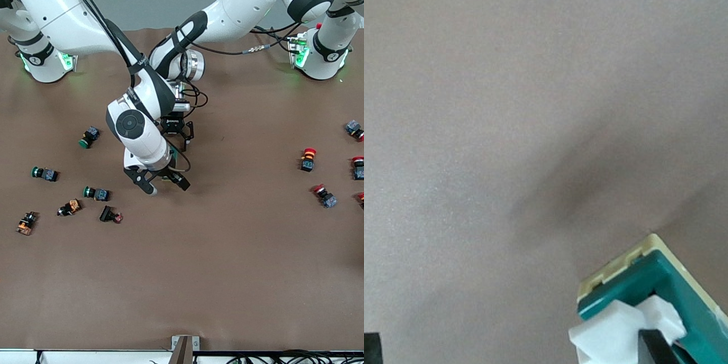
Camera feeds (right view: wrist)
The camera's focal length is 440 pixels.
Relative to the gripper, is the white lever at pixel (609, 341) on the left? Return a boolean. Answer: false
